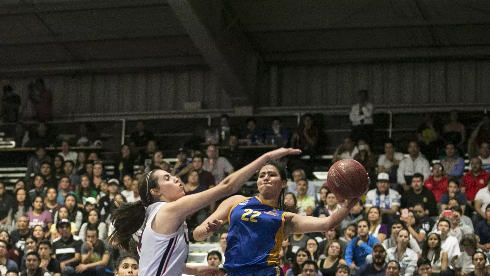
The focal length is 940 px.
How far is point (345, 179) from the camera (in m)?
6.012
